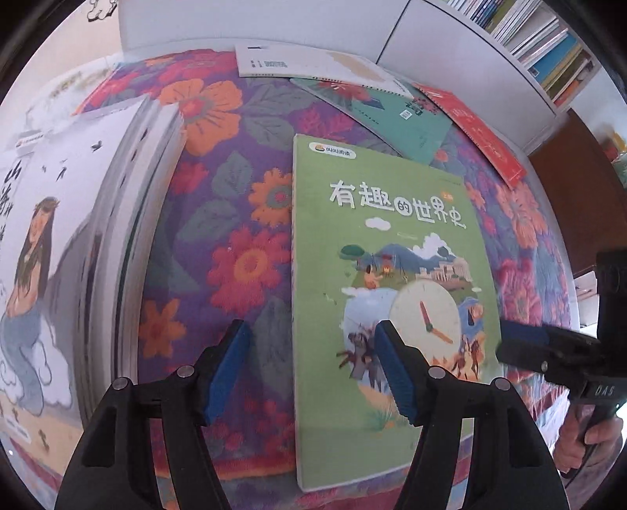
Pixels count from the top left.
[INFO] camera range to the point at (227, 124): 15.9 cm
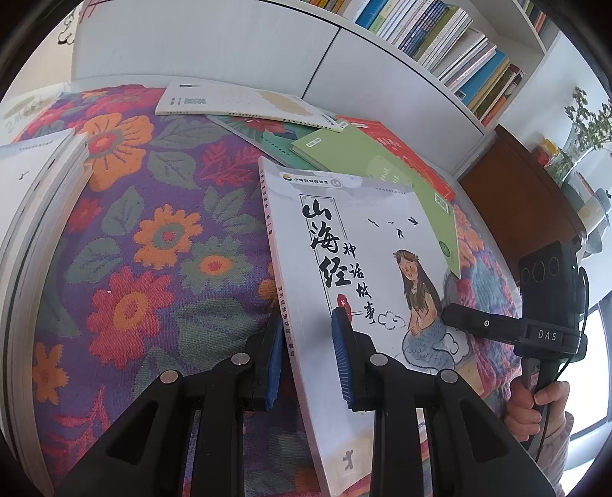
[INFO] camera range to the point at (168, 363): 8.3 cm
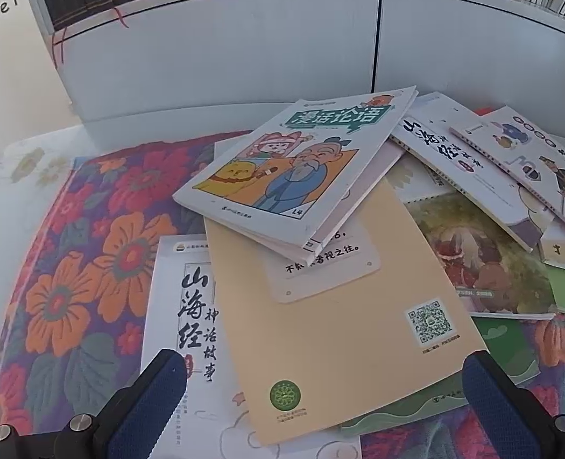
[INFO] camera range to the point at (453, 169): 27.5 cm
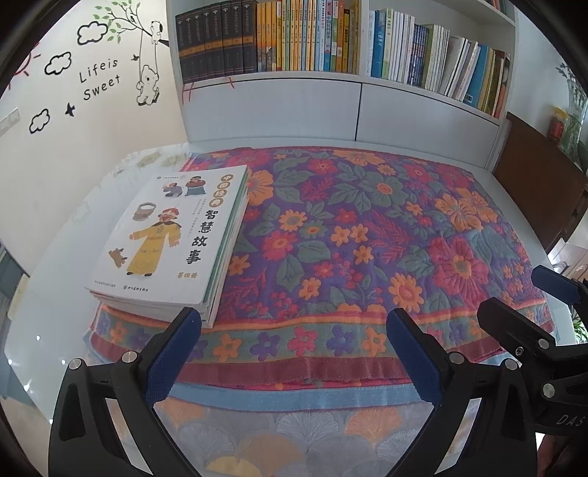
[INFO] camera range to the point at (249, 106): 50.9 cm
